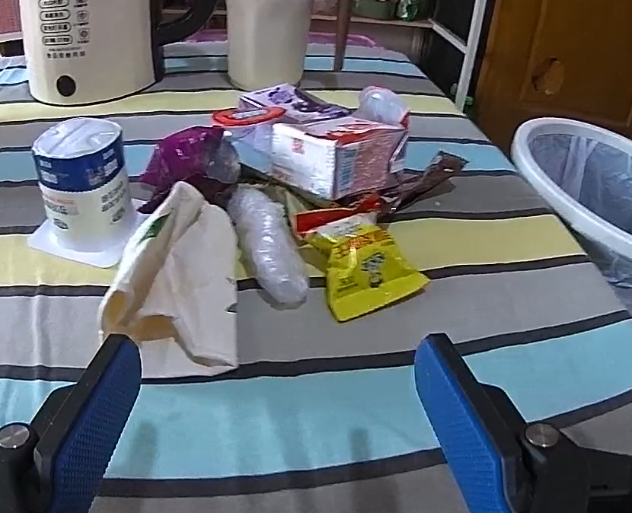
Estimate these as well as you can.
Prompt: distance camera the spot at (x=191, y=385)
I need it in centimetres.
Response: 18.5 cm

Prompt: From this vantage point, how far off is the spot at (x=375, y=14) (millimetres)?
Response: 1199 mm

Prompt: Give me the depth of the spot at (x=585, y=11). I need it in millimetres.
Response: 1087 mm

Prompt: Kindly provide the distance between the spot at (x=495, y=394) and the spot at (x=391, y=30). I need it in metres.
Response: 1.459 m

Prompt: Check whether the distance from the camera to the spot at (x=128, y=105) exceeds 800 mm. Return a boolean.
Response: false

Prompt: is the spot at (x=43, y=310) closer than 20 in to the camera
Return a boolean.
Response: true

